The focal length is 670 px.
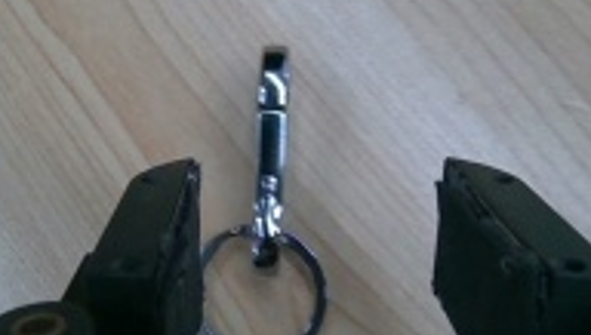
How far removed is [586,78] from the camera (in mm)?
154

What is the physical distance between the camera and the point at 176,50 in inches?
6.22

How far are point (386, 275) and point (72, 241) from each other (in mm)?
70

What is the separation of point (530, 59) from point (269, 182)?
67mm

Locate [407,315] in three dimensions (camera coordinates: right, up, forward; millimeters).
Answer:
(24, -32, 144)

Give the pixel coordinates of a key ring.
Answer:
[272, 210]

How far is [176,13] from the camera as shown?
0.525 ft

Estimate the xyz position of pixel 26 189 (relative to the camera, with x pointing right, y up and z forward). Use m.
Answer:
(-0.062, -0.005, 0.152)

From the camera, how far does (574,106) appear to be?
6.02 inches

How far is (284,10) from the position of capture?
15.9cm

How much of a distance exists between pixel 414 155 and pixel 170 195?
0.075m

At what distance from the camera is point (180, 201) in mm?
89

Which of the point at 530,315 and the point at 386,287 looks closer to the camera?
the point at 530,315

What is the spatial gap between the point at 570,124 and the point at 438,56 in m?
0.033

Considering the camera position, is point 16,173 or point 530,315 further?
point 16,173

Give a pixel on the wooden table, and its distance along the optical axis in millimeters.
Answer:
(567, 38), 156 millimeters

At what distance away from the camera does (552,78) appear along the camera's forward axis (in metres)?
0.154

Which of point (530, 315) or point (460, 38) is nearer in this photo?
point (530, 315)

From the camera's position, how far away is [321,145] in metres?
0.152
